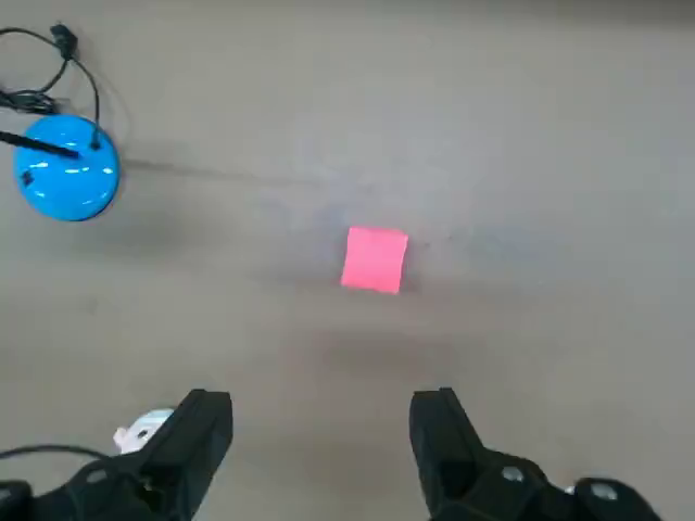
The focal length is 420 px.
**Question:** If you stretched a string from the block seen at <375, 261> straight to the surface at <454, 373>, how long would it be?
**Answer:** 0.228 m

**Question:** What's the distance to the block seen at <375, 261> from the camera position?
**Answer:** 0.424 m

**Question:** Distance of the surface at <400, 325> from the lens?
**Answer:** 0.554 m

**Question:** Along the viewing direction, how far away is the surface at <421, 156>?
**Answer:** 0.529 m

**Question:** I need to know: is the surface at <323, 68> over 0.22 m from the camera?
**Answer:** Yes

